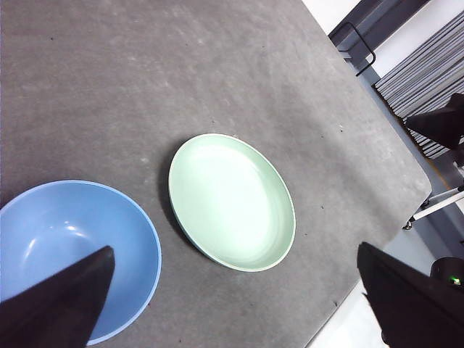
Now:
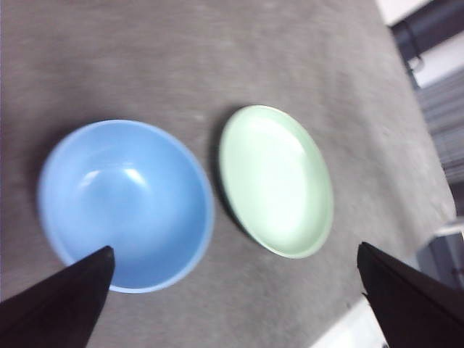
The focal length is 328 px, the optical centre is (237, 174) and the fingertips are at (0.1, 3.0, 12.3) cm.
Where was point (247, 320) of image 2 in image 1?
[228, 345]
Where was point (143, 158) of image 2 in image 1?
[84, 213]
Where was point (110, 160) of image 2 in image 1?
[50, 223]
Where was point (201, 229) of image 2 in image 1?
[154, 270]
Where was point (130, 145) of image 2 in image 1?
[69, 204]
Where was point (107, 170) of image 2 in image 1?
[49, 234]
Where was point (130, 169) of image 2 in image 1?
[71, 228]
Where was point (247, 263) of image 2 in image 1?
[218, 288]
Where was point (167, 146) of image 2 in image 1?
[107, 197]
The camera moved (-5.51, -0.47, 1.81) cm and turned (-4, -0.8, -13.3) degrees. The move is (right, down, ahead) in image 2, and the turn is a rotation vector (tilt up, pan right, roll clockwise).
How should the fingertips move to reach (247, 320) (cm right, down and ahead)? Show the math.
In image 1: (228, 345)
Lens distortion: small
With the camera's turn undone = (228, 345) rotated by (4, 0.8, 13.3) degrees = (198, 311)
Parallax in x = 198 - 247 = -49 px
Pixels from centre = 198 - 237 = -39 px
Depth = (focal length · move right - pixels from centre · move ahead) / parallax = (328 · (-5.51) - (-39) · 1.81) / (-49) = (-1807.28 - (-70.59)) / (-49) = -1736.69 / (-49) = 35.4 cm
Right of the camera = (x - centre x) · depth / focal length = (247 - 237) · 35.4 / 328 = 1.1 cm
Down from the camera = (y - centre y) · depth / focal length = (320 - 174) · 35.4 / 328 = 15.8 cm
From the fingertips = (right, down, depth) - fingertips = (1.1, 15.8, 35.4) - (0.1, 3.0, 12.3) = (1.0, 12.8, 23.1) cm
Between the fingers? no
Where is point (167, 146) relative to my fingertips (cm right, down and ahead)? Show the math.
In image 1: (107, 197)
Lens distortion: small
With the camera's turn undone = (107, 197) rotated by (4, 0.8, 13.3) degrees = (113, 144)
Parallax in x = 113 - 167 = -54 px
Pixels from centre = 113 - 237 = -124 px
Depth = (focal length · move right - pixels from centre · move ahead) / parallax = (328 · (-5.51) - (-124) · 1.81) / (-54) = (-1807.28 - (-224.44)) / (-54) = -1582.84 / (-54) = 29.3 cm
Right of the camera = (x - centre x) · depth / focal length = (167 - 237) · 29.3 / 328 = -6.3 cm
Down from the camera = (y - centre y) · depth / focal length = (146 - 174) · 29.3 / 328 = -2.5 cm
From the fingertips = (right, down, depth) - fingertips = (-6.3, -2.5, 29.3) - (0.1, 3.0, 12.3) = (-6.4, -5.5, 17.0) cm
Between the fingers? no
